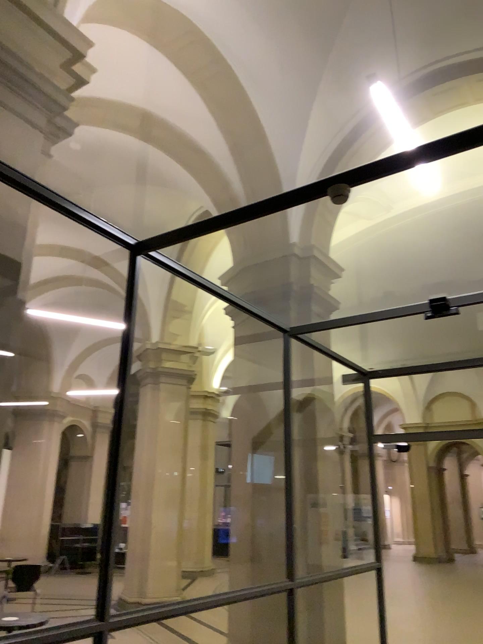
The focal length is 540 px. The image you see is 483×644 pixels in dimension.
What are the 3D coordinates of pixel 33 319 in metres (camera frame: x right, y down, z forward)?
(-1.24, 0.03, 3.20)

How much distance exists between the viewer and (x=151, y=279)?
351 centimetres

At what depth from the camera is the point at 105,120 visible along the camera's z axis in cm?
234

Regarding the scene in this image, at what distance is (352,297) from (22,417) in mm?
2514

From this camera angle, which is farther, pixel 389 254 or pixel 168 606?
pixel 389 254

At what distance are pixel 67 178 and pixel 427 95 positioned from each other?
1831 mm

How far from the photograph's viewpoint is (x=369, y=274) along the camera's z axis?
3809 millimetres

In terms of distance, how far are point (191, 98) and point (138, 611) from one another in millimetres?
2596

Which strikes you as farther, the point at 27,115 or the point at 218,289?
the point at 218,289

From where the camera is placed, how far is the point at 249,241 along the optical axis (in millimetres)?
3375

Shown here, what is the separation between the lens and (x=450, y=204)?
2.90 m

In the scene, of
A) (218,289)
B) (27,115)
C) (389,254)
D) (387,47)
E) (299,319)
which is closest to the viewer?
(387,47)

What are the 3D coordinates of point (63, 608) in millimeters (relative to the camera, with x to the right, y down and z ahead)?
(-873, 1443, 2633)

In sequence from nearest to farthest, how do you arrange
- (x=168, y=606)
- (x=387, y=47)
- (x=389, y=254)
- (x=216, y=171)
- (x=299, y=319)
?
(x=387, y=47) < (x=216, y=171) < (x=168, y=606) < (x=389, y=254) < (x=299, y=319)

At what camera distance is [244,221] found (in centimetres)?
299

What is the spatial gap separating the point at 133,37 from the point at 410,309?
10.3ft

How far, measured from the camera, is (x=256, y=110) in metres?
2.25

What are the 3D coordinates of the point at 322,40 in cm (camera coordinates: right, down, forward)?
(29, -98, 190)

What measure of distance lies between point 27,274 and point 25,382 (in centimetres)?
64

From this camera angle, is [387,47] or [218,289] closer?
[387,47]

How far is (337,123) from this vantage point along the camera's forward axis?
2320 millimetres

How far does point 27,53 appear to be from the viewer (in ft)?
6.54

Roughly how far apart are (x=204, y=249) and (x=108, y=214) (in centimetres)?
74
